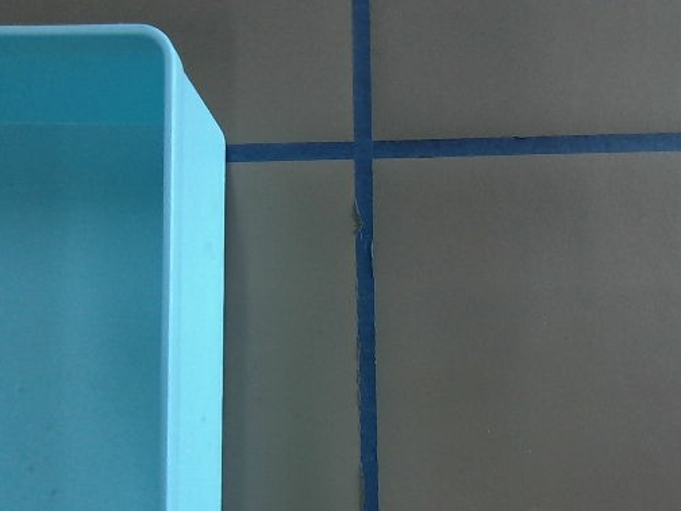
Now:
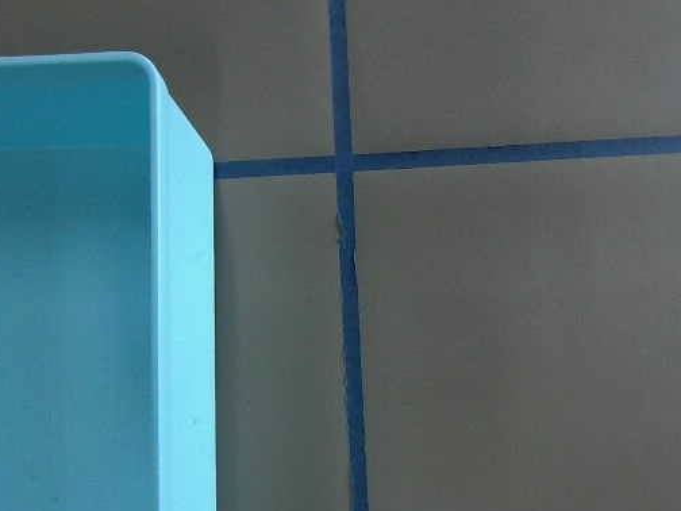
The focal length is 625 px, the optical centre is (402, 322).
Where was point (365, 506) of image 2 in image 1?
[375, 507]
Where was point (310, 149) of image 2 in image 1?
[327, 134]
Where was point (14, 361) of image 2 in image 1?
[13, 348]
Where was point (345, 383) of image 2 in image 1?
[358, 380]
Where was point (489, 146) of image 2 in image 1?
[516, 137]
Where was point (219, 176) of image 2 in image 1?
[231, 159]
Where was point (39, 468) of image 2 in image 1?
[38, 459]
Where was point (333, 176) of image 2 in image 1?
[351, 163]
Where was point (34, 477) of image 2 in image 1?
[33, 469]
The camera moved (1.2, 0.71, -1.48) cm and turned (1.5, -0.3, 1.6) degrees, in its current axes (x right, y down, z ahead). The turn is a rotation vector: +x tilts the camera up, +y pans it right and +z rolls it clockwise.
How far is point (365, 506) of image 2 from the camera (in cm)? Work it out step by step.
Same point in image 1: (375, 507)
Lens distortion: small
Corrected for the turn = (375, 507) rotated by (-1.5, 0.3, -1.6) degrees = (384, 526)
Shift in y = 526 − 506 = 20 px
Pixels from centre = 526 − 322 = 204 px
Depth = (focal length × move down − pixels from centre × move ahead) / shift = (625 × 0.71 − 204 × (-1.48)) / 20 = (443.75 − (-301.92)) / 20 = 745.67 / 20 = 37.3 cm
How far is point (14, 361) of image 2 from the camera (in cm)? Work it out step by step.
Same point in image 1: (13, 348)
Lens distortion: small
Corrected for the turn = (13, 348) rotated by (-1.5, 0.3, -1.6) degrees = (18, 375)
Shift in y = 375 − 361 = 14 px
Pixels from centre = 375 − 322 = 53 px
Depth = (focal length × move down − pixels from centre × move ahead) / shift = (625 × 0.71 − 53 × (-1.48)) / 14 = (443.75 − (-78.44)) / 14 = 522.19 / 14 = 37.3 cm
